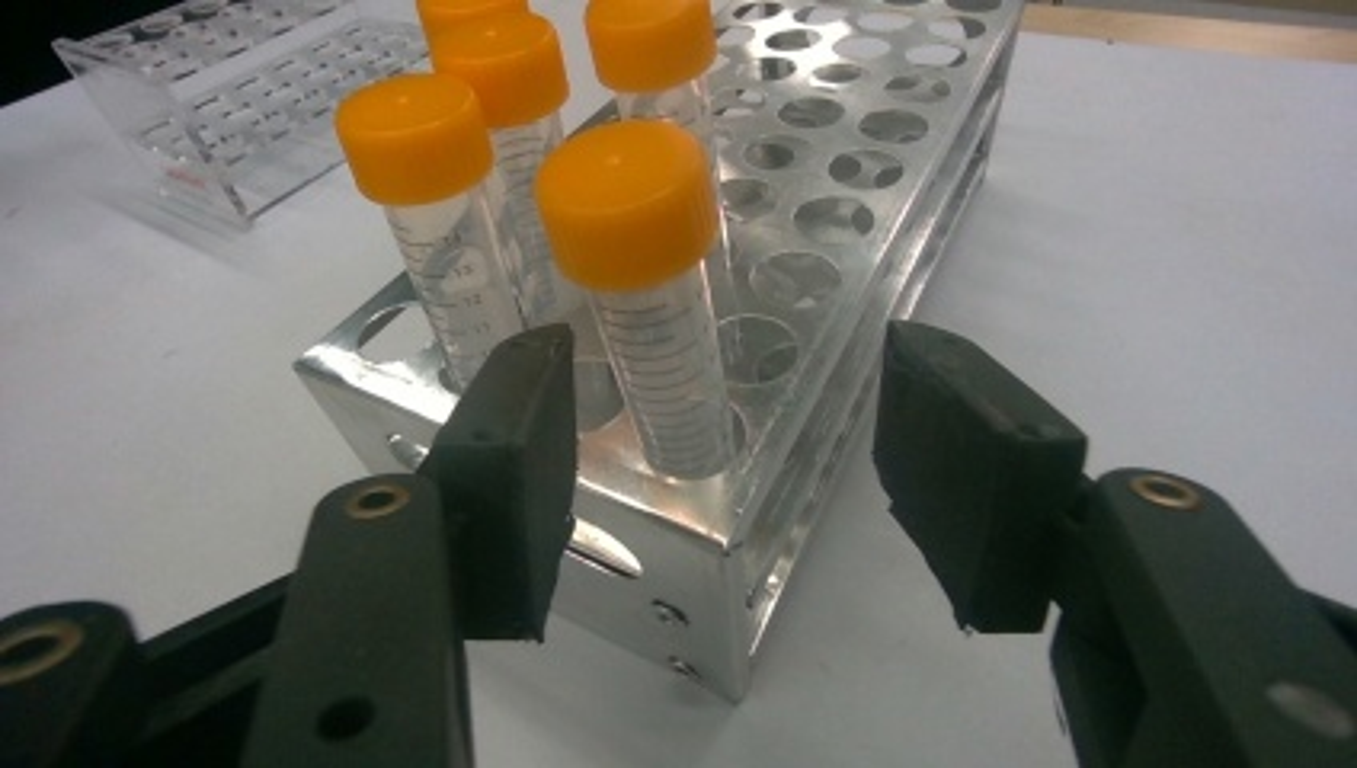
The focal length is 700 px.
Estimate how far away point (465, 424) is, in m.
0.078
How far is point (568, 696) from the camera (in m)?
0.168
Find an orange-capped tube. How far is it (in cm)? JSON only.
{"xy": [596, 212], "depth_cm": 7.0}
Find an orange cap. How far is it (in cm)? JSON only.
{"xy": [411, 129], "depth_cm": 9.5}
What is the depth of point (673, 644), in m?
0.154
